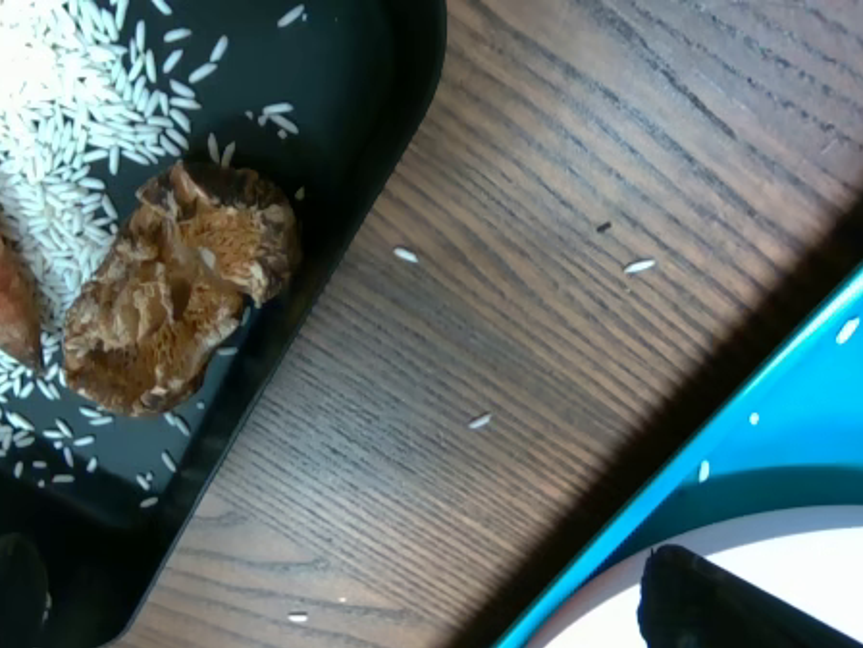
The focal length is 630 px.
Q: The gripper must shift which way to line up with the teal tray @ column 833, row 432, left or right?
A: Right.
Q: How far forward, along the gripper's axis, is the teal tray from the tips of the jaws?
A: 2.4 inches.
